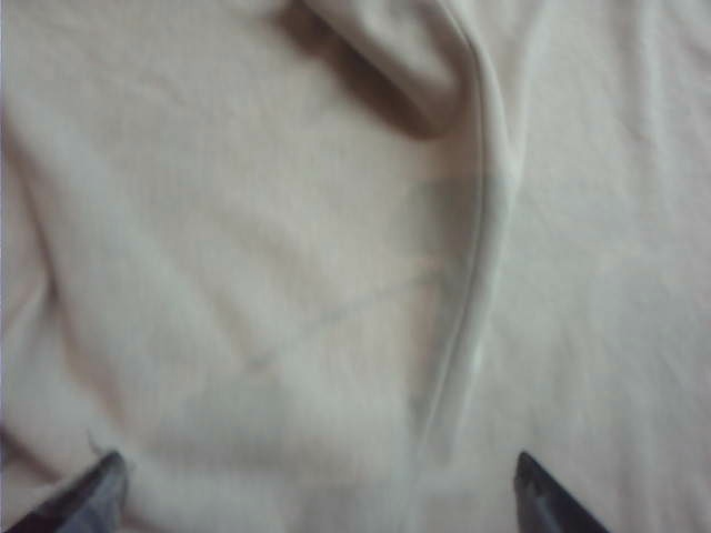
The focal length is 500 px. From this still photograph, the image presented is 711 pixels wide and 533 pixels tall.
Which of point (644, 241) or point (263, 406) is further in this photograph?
point (644, 241)

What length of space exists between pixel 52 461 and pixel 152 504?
0.093 feet

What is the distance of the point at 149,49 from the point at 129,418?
112 millimetres

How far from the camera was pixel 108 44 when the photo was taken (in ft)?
0.512

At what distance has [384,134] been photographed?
0.183 meters

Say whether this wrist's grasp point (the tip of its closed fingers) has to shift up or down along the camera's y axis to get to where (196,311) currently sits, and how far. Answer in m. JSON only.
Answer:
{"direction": "up", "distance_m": 0.025}

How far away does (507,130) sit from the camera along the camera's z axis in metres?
0.198

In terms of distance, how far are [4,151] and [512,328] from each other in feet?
0.562

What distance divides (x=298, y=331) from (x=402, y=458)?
0.054 metres

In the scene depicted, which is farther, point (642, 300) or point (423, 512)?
point (642, 300)

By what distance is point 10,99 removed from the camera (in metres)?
0.144

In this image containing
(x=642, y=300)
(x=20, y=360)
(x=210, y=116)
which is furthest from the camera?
(x=642, y=300)

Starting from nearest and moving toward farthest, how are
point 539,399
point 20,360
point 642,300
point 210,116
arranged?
point 20,360, point 210,116, point 539,399, point 642,300

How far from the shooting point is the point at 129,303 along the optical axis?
5.73 inches

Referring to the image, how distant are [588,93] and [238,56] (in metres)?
0.147

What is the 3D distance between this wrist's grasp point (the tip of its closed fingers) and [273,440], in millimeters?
62

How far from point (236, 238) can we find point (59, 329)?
0.054 metres

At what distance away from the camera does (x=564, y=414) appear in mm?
189

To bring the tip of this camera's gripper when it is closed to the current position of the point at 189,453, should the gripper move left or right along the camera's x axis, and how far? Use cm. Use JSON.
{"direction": "left", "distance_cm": 4.1}

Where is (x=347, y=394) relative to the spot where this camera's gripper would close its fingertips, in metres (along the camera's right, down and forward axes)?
(0.004, 0.003, 0.068)

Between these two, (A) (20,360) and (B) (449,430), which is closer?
(A) (20,360)

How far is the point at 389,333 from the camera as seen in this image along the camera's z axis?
17.1cm

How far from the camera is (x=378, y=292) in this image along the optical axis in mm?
172

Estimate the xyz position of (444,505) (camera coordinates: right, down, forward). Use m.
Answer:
(0.026, 0.079, 0.168)

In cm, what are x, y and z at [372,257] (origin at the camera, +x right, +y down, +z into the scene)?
(0.3, -0.4, 17.4)

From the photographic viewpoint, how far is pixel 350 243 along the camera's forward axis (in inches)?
6.76

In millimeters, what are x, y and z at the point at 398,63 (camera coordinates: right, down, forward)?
(12, -73, 181)
